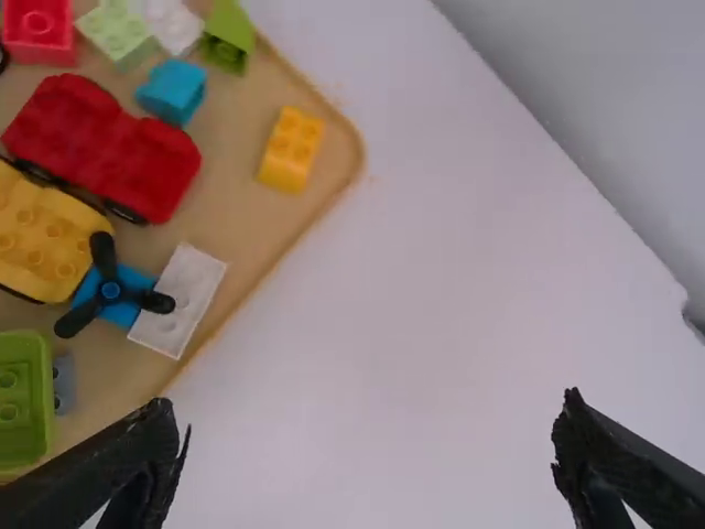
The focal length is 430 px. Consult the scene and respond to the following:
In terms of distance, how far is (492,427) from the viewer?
1.113ft

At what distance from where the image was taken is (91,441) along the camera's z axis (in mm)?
72

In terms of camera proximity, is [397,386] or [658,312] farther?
[658,312]

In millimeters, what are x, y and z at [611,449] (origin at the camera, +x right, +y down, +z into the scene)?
(43, 31, 74)

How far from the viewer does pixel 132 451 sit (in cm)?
7.7

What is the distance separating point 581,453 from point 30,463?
9.70 inches

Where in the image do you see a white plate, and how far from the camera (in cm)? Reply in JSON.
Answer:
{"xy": [185, 297], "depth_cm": 26.1}

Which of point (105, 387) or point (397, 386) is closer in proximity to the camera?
point (105, 387)

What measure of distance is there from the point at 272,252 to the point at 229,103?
0.110 metres

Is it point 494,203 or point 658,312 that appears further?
point 658,312

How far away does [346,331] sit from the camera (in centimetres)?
31.0

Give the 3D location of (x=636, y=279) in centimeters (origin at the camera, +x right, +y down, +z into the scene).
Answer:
(27.0, 1.0, 42.0)

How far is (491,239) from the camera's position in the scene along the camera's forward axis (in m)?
0.366

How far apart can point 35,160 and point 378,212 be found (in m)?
0.215

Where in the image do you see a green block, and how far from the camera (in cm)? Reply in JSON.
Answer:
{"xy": [19, 402], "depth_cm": 21.3}

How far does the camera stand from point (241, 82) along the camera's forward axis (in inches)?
12.07

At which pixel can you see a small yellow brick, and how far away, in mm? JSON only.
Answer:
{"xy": [289, 151], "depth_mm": 291}

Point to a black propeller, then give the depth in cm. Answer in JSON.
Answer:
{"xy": [110, 290], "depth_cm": 23.6}

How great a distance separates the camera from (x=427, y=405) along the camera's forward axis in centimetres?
32.3

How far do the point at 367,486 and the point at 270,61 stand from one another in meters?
0.313

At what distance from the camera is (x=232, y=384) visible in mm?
278
